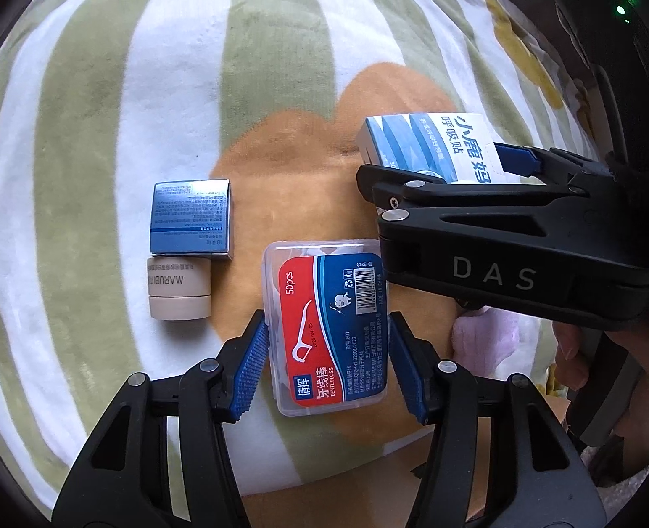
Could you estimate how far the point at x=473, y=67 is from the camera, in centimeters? approximately 17.2 centimeters
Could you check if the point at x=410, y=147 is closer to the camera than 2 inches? no
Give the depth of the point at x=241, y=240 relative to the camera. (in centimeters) approximately 11.8 centimeters
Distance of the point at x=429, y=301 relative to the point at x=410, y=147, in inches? approximately 3.5 inches
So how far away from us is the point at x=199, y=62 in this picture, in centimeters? approximately 10.5 centimeters
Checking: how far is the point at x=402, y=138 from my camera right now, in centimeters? approximately 11.1 centimeters
